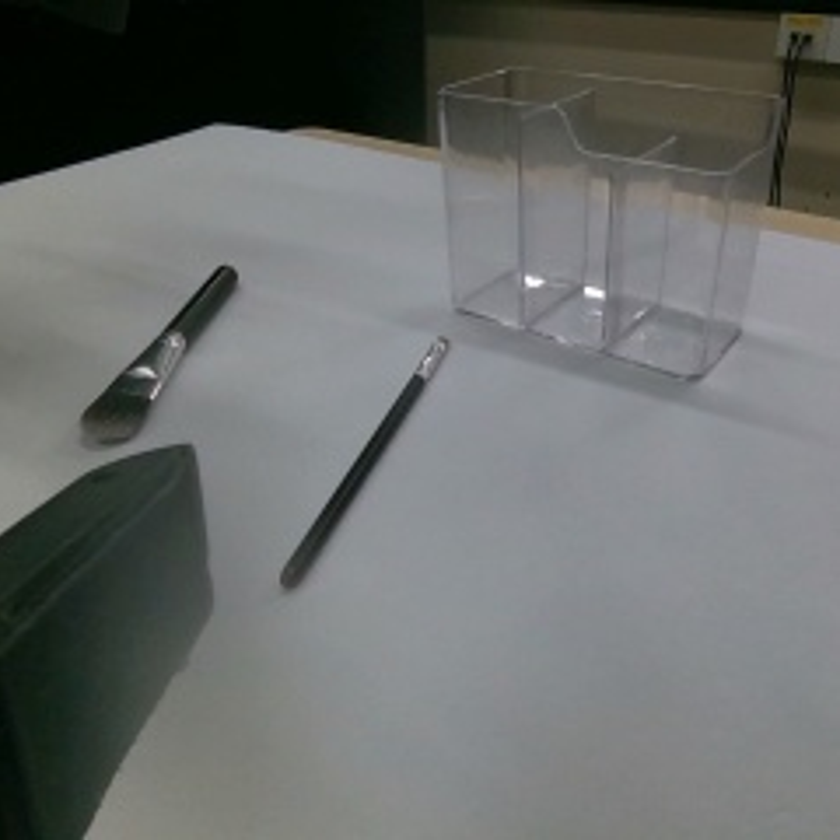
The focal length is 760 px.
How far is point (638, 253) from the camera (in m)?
0.292
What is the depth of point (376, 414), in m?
0.295
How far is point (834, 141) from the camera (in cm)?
139.8
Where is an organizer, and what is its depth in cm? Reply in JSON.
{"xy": [607, 169], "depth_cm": 28.0}
